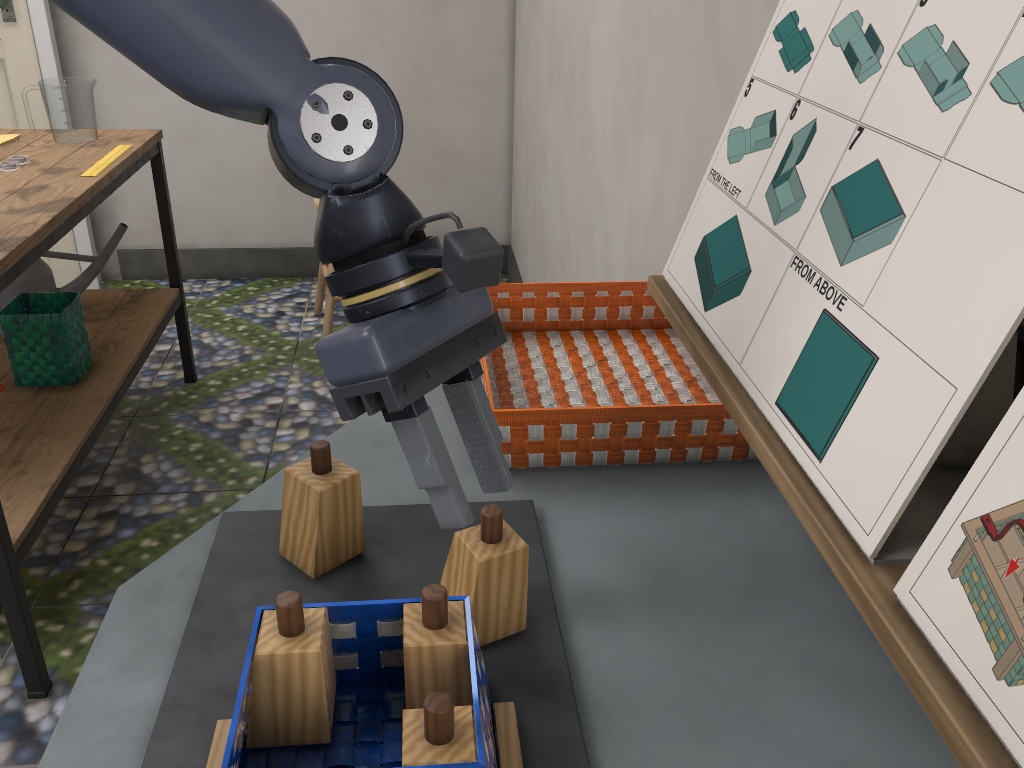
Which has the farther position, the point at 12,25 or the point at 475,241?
the point at 12,25

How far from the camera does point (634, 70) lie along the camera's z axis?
150.6cm

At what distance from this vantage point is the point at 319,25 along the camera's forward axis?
3.162 meters

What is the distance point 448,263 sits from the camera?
1.496 feet

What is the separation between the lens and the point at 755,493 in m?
0.876

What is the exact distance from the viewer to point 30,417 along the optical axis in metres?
1.888

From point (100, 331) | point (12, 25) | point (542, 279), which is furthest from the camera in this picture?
point (12, 25)

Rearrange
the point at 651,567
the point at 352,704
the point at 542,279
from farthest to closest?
the point at 542,279 → the point at 651,567 → the point at 352,704

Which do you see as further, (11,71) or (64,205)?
(11,71)

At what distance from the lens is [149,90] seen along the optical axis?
126.05 inches

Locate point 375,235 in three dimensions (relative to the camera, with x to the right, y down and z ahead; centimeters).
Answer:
(-7.3, -7.9, 48.4)

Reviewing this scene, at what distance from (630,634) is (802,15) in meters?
0.487

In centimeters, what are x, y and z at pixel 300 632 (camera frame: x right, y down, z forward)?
(-12.9, 15.1, 55.2)

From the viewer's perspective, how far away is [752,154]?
2.317ft

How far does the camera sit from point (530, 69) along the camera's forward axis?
2.850 metres

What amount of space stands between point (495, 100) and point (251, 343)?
4.127 feet

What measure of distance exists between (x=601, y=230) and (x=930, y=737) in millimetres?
1322

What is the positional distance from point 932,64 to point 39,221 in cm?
158.8

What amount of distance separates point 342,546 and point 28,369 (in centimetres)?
156.0

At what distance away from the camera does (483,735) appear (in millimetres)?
497

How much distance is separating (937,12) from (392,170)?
3.034m

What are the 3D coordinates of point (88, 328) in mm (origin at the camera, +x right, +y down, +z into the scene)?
(-1076, -141, 2306)

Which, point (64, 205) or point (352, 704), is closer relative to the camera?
point (352, 704)
